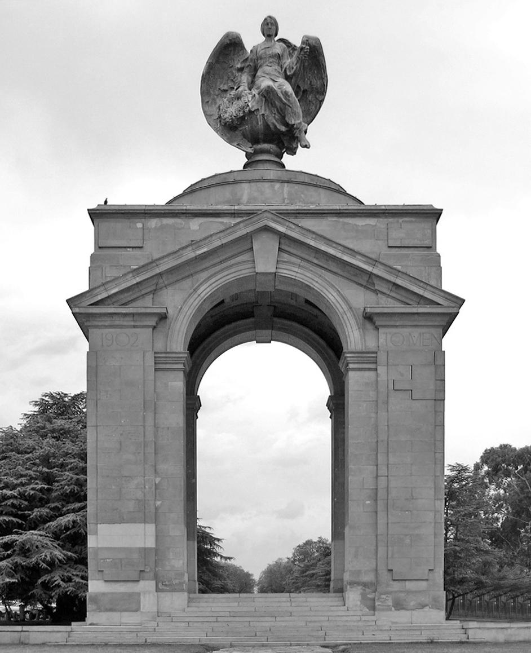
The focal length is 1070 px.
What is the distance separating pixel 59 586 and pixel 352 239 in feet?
62.3

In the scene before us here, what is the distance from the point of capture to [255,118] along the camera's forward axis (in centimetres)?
3947

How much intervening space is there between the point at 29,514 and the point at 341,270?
19.6 meters

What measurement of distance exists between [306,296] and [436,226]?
16.6 ft

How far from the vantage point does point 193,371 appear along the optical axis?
40.9 metres

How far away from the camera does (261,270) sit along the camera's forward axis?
34.7 metres

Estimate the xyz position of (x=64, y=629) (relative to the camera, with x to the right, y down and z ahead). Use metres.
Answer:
(-5.68, 8.54, 30.27)

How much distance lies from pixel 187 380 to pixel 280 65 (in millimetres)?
12346

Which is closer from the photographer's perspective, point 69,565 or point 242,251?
point 242,251

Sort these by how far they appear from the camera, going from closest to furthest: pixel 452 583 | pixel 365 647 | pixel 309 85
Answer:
pixel 365 647 < pixel 309 85 < pixel 452 583

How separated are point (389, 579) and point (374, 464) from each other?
11.6 feet

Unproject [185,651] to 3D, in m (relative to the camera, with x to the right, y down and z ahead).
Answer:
(-2.08, 8.49, 28.00)

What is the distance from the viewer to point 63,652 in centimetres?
2828

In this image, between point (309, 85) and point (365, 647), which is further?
point (309, 85)

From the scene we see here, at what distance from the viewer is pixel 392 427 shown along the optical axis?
33.8 metres

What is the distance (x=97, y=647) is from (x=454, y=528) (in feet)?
111

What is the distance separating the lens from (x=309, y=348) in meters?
42.3

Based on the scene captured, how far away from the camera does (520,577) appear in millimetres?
62406

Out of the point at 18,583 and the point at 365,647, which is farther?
the point at 18,583

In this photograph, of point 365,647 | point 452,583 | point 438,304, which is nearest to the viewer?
point 365,647

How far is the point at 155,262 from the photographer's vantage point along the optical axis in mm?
34188

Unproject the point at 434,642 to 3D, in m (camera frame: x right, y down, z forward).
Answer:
(4.67, 8.70, 29.56)

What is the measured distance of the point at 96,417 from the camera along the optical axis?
3372cm
